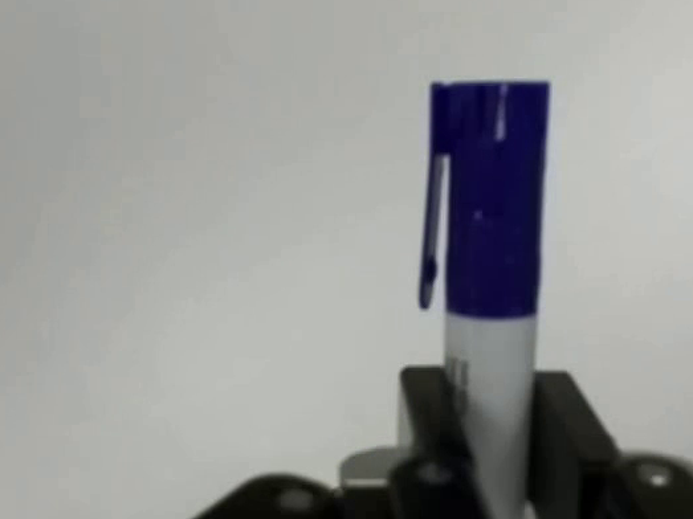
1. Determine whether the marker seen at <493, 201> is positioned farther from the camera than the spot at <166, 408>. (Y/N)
N
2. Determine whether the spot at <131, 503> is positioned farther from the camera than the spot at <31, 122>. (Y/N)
N
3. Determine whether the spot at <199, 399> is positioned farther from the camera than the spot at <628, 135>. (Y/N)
N
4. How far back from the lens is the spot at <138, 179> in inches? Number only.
13.3
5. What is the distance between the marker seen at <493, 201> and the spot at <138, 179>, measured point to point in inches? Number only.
8.2
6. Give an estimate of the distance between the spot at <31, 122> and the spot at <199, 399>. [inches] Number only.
4.6
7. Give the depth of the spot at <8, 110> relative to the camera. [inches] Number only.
13.5
